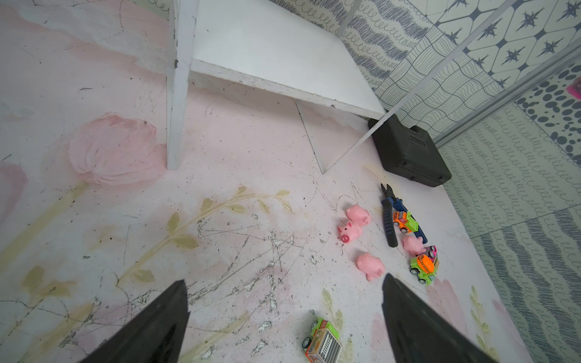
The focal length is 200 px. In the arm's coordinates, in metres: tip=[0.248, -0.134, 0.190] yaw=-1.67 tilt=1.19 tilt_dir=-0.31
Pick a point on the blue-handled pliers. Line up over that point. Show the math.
Blue-handled pliers: pixel (392, 203)
Spot straight below the gripper: (209, 324)
Offset right in the image ≈ 0.349 m
Offset up in the image ≈ 0.225 m
Image right, in the arm's axes = (cos(yaw), sin(yaw)) = (cos(-1.67), sin(-1.67)) = (-0.099, -0.995)
Image up, in the arm's axes = (-sin(yaw), cos(yaw)) = (0.995, -0.099)
Move = offset right * image right + offset up * image up = 0.349 * (-0.099, -0.995) + 0.225 * (0.995, -0.099) = (0.189, -0.370) m
New position = tip + move = (0.248, -0.134) + (0.189, -0.370) = (0.437, -0.504) m
Distance to move = sqrt(0.189^2 + (-0.370)^2) = 0.415 m
Already lined up (within 0.02 m)? 0.415 >= 0.02, so no
